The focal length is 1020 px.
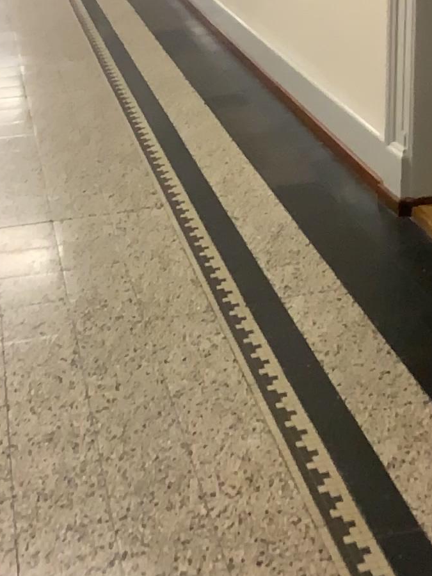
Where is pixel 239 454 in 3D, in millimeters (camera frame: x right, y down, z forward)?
(53, 378, 2361)

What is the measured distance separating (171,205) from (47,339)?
0.98 m

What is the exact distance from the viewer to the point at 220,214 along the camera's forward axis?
3.57m

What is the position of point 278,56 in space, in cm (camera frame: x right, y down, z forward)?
(29, -107, 465)

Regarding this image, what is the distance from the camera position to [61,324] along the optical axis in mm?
2931

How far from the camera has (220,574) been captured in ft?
6.67

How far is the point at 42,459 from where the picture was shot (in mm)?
2374

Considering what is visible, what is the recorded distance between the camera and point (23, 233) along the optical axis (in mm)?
3501

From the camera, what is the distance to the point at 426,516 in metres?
2.14

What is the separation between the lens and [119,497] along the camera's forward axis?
88.3 inches

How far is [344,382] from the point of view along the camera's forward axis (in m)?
2.59

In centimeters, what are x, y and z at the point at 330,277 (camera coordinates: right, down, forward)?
(35, -3, 310)

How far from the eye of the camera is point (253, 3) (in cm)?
487
